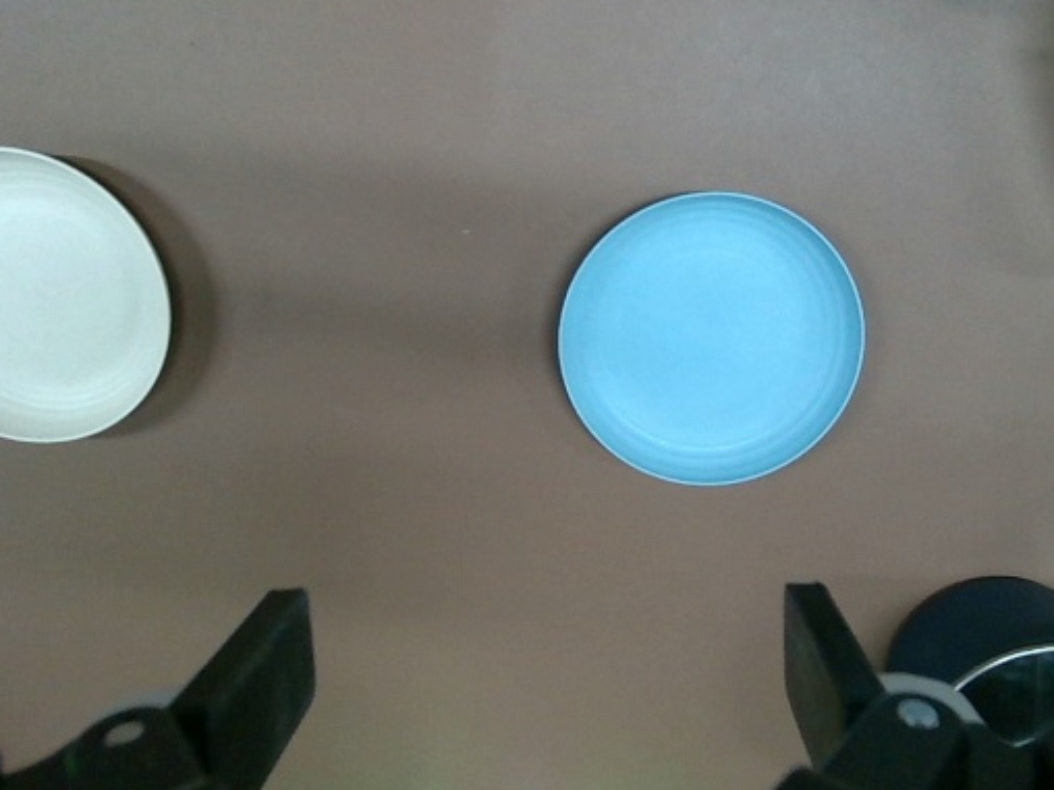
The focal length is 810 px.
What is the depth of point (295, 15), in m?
0.507
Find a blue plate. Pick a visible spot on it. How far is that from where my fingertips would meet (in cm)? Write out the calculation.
Where the fingertips would meet: pixel (551, 596), depth ≈ 16.4 cm
Blue plate: pixel (712, 332), depth ≈ 54.6 cm
Forward = object depth − fingertip depth = 54.6 − 16.4 = 38.2 cm
Right of the fingertips ≈ 8.4 cm
Down from the fingertips ≈ -4.0 cm
Straight-line distance = √(forward² + right² + down²) = √(38.2² + 8.4² + (-4.0)²) = 39.3 cm
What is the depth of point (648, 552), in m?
0.588
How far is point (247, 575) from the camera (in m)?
0.596
